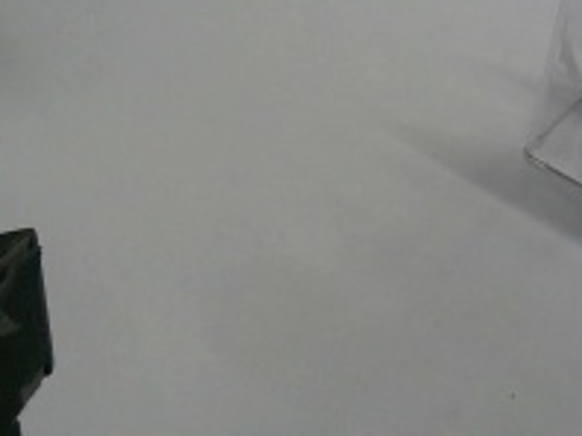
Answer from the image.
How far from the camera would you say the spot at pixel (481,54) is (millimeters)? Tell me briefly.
Approximately 316 millimetres.
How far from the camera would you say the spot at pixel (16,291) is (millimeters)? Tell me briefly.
Approximately 79 millimetres.
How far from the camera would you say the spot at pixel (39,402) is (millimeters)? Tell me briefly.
Approximately 227 millimetres.
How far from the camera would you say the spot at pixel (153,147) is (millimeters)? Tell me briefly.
Approximately 300 millimetres.
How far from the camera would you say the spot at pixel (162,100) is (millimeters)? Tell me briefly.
Approximately 320 millimetres.
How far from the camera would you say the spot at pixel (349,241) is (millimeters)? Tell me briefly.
Approximately 255 millimetres.
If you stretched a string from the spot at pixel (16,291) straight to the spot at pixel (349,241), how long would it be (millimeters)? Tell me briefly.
Roughly 186 millimetres.
